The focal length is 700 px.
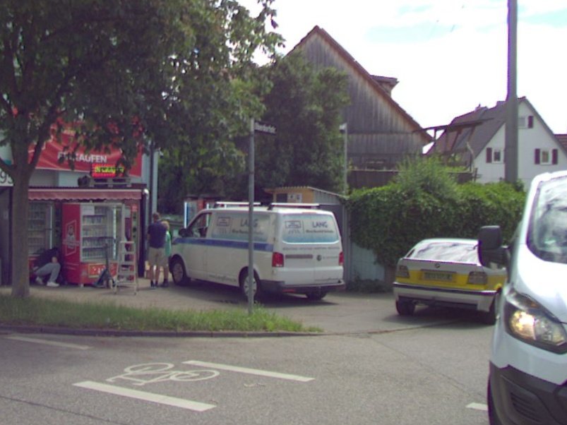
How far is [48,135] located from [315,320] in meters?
5.48

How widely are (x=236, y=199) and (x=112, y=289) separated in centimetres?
497

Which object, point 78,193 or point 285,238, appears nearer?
point 285,238

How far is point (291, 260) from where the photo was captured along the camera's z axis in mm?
14412

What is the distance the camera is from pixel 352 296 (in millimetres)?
16678

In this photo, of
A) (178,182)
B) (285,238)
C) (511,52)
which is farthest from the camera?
(178,182)

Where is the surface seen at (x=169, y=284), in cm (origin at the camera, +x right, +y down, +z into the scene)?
(-274, 171, 1703)

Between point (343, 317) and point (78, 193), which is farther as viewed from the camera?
point (78, 193)

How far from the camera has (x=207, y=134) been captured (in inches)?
428

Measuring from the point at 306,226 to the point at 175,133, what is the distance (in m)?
4.64

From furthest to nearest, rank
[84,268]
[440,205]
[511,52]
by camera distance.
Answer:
[511,52], [440,205], [84,268]

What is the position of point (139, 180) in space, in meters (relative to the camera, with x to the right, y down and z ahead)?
(-4.10, -0.90, 20.04)

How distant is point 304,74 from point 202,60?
7.84 m

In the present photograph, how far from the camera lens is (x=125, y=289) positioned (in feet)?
53.5

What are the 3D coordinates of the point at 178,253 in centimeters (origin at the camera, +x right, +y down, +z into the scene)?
(-253, 96, 1708)

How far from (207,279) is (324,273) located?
9.35ft

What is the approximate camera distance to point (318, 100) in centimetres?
1921

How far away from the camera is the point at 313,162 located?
1874cm

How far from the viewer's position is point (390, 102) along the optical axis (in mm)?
27933

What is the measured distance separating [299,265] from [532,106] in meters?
47.5

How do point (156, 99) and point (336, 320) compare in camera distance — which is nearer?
point (156, 99)

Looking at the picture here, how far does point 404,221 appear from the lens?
17288 mm

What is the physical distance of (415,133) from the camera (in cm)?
2805
